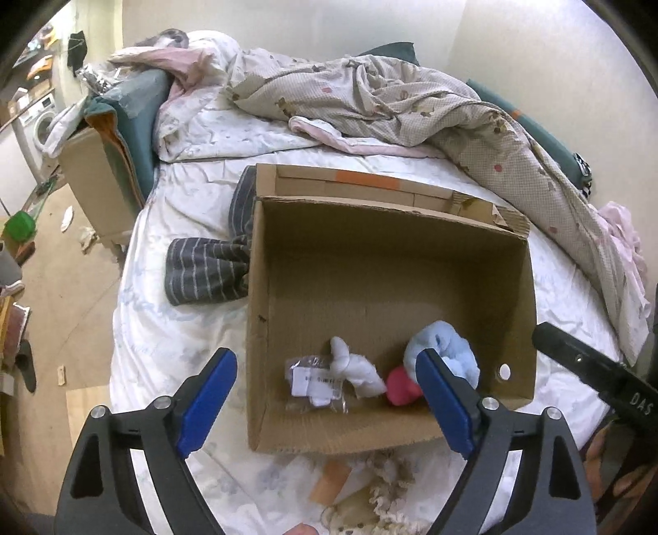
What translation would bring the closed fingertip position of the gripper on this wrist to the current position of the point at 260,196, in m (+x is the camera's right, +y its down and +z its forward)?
(-0.050, -0.099, 0.051)

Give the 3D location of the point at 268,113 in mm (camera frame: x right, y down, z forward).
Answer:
(-164, -470, 590)

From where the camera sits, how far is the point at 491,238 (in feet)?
0.74

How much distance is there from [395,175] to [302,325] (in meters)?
0.44

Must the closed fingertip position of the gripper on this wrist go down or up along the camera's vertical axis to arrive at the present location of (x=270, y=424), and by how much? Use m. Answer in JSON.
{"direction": "down", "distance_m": 0.091}

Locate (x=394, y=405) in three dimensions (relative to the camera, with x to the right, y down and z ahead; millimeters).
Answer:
(75, 138, 249)

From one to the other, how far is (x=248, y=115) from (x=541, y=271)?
0.87 metres

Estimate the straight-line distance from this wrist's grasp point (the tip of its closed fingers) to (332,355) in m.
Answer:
0.12

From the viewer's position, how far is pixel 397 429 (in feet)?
0.61

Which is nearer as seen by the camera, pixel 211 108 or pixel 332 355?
pixel 332 355

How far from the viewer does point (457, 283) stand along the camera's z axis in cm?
30.6

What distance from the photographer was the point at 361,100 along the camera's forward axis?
57.4cm

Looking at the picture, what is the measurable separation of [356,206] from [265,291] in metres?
0.12

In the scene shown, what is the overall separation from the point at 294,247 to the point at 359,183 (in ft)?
0.52

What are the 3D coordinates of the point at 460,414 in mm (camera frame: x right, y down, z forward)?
(44, 44, 65)

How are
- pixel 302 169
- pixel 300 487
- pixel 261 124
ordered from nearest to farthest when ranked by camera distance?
pixel 300 487 < pixel 302 169 < pixel 261 124

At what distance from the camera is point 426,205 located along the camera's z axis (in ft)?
1.23

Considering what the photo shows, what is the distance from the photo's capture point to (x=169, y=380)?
22.6 cm

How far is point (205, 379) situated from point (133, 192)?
497mm

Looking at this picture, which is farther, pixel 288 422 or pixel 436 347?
pixel 436 347

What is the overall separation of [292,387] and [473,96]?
0.93 meters

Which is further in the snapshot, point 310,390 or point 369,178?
point 369,178

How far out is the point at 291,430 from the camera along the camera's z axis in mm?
183

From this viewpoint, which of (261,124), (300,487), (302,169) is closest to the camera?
(300,487)

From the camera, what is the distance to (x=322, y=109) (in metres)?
0.56

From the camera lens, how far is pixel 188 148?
1.442 feet

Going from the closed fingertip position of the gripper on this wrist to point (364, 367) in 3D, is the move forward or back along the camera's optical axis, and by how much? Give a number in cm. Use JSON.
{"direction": "forward", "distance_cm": 9.9}
